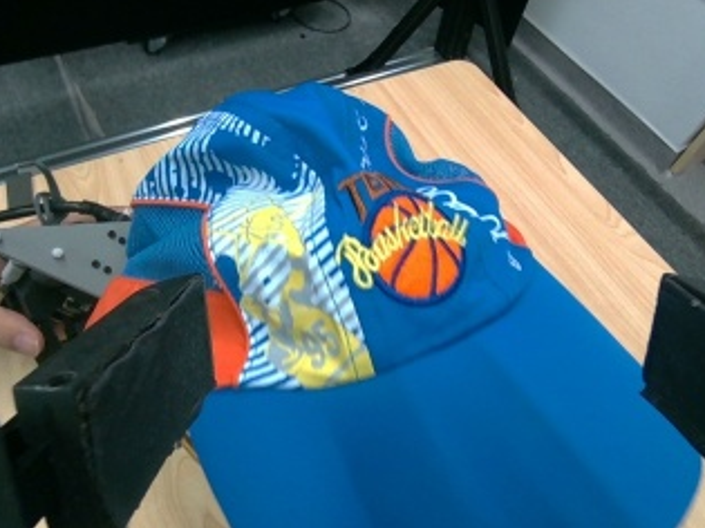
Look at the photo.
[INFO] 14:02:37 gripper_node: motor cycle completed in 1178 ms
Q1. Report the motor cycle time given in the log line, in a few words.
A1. 1178 ms

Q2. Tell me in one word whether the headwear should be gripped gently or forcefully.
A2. Gently

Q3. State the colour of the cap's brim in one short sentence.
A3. The brim is blue.

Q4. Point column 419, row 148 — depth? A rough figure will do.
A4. Close to 0.53 m.

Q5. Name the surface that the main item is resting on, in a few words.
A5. A light wood-look tabletop

